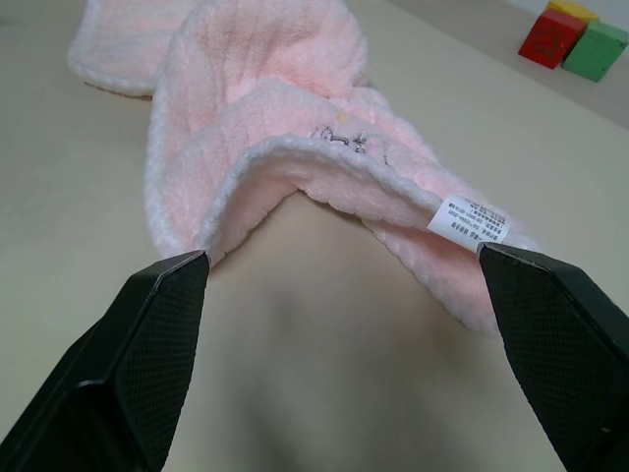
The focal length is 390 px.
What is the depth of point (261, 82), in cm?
22.5
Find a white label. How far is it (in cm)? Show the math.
Position in the image: (469, 219)
Edge pixels: (438, 209), (502, 241)
Size in the image = √((502 − 438)² + (241 − 209)²) = 72 px
Actual size ≈ 2.5 cm
Distance = focal length × actual size ÷ size in the image = 390 × 2.5 ÷ 72 = 13.5 cm
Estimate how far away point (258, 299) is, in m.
0.15
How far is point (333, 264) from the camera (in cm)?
17.2
